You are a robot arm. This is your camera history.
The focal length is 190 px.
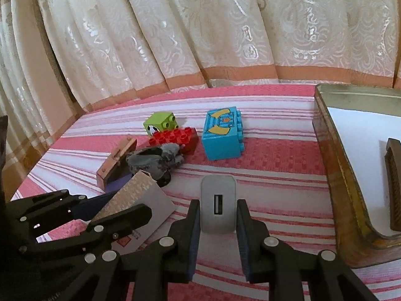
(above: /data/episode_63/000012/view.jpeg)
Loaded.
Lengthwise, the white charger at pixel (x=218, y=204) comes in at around 3.7 cm.
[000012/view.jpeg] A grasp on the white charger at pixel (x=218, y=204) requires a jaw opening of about 2.1 cm.
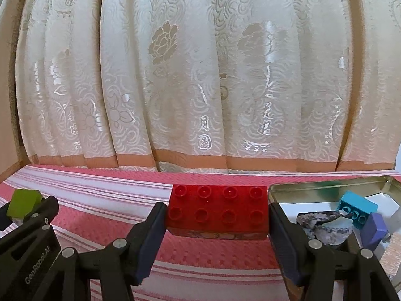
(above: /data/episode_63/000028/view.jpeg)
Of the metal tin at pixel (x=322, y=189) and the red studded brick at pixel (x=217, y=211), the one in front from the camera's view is the red studded brick.
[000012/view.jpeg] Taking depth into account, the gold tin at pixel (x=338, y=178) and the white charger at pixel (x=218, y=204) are 9.5 cm apart.
